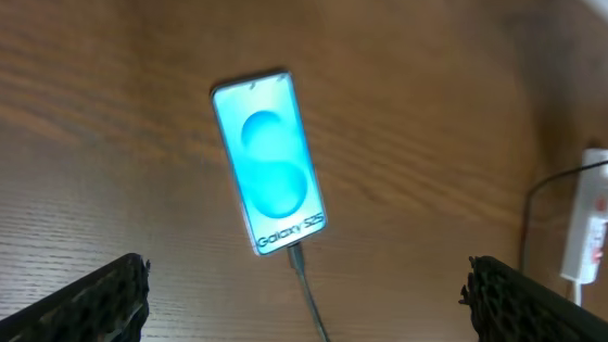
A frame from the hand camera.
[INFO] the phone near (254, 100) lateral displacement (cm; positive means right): -4.2
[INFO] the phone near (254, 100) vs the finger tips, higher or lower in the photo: higher
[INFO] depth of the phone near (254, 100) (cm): 28.7
